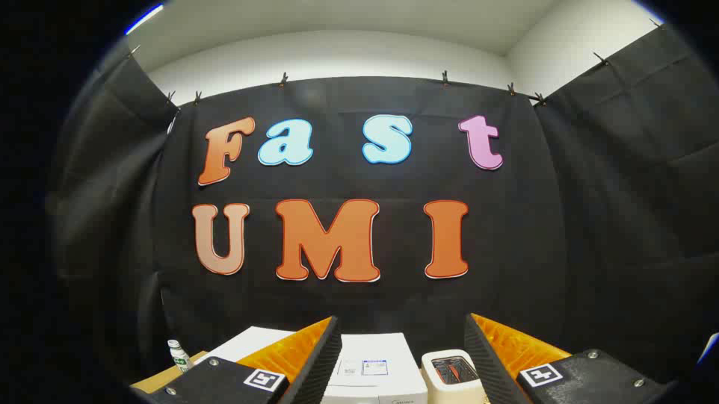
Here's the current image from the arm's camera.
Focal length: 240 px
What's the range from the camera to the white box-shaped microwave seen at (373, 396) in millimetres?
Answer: Approximately 227 millimetres.
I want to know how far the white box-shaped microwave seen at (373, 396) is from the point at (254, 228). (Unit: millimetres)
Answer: Approximately 712 millimetres.
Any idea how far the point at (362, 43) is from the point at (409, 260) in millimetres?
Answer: approx 1933 millimetres
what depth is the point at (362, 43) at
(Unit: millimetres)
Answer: Somewhere near 1614 millimetres.
